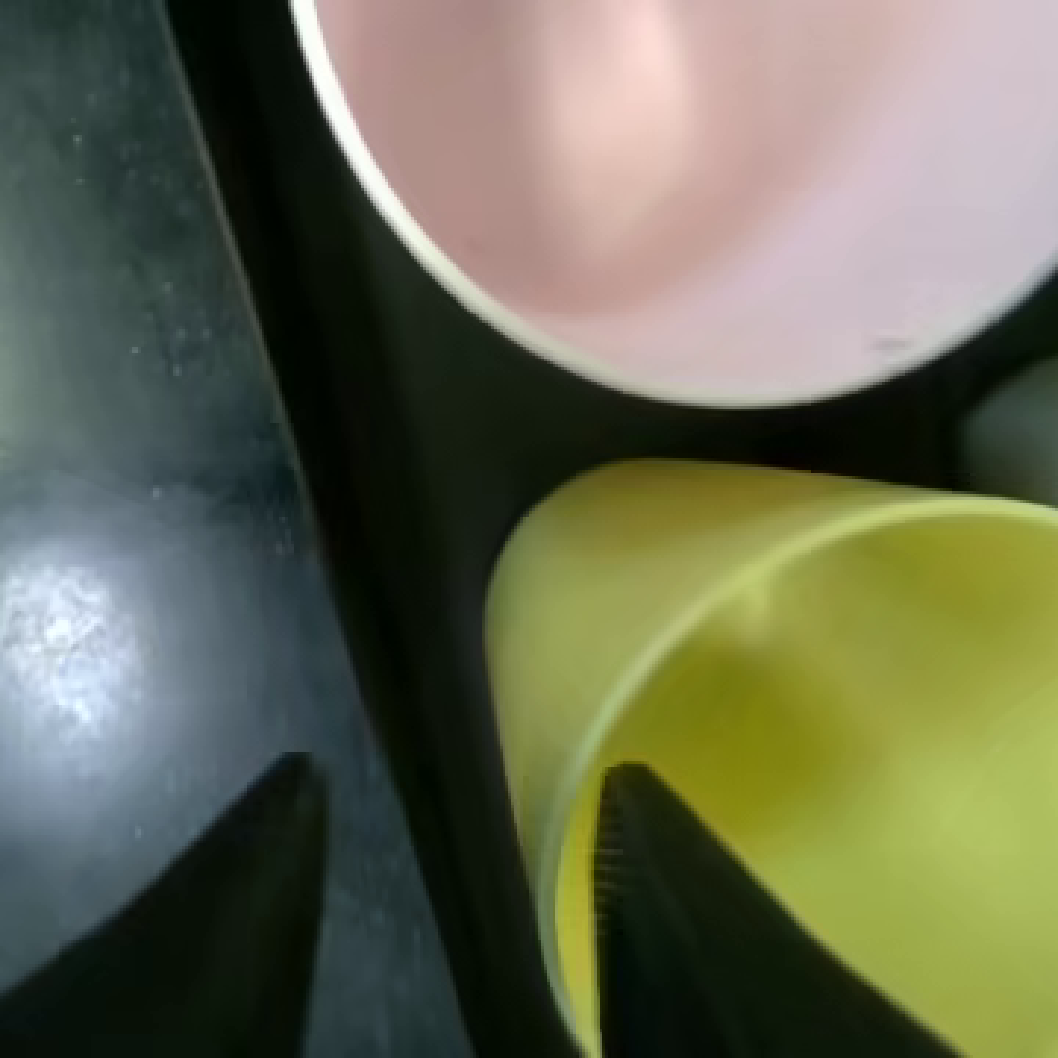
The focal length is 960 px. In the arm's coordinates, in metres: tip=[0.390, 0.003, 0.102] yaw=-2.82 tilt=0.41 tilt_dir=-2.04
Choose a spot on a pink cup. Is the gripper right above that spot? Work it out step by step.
Pink cup: pixel (730, 177)
Going straight down, the gripper lands at: (312, 646)
Error right in the picture ≈ 0.064 m
Error up in the picture ≈ 0.080 m
Picture right, in the arm's axes = (cos(yaw), sin(yaw)) = (cos(-2.82), sin(-2.82)) = (-0.949, -0.316)
Picture up, in the arm's axes = (-sin(yaw), cos(yaw)) = (0.316, -0.949)
Move = error right × picture right + error up × picture up = 0.064 × (-0.949, -0.316) + 0.080 × (0.316, -0.949) = (-0.035, -0.096) m
Target = tip + move = (0.390, 0.003) + (-0.035, -0.096) = (0.355, -0.093) m
Length of the move = √((-0.035)² + (-0.096)²) = 0.102 m
Lined up (within 0.02 m)? 0.102 ≥ 0.02, so no
